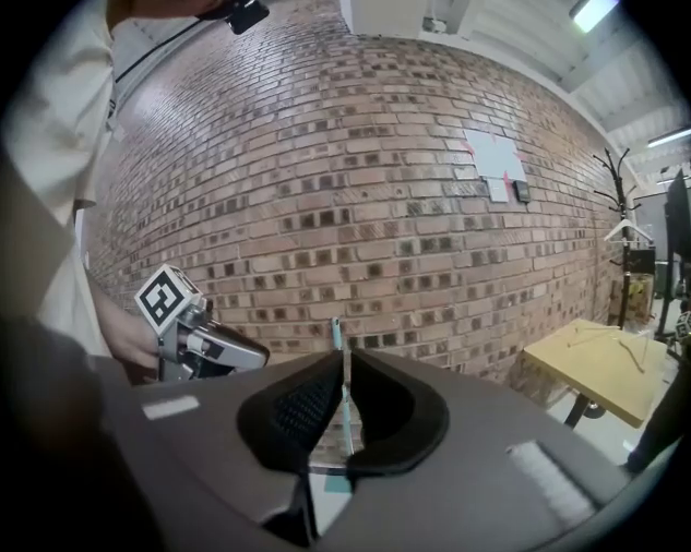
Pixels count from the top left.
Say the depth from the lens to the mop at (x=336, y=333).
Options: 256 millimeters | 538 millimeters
538 millimeters
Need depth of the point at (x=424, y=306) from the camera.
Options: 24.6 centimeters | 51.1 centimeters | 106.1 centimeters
51.1 centimeters
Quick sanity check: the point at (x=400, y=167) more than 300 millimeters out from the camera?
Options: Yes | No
Yes
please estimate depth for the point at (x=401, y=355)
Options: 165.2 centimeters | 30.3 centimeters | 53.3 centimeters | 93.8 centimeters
53.3 centimeters
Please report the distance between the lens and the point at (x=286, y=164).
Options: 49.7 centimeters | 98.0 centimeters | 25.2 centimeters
49.7 centimeters
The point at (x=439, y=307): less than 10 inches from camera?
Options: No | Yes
No
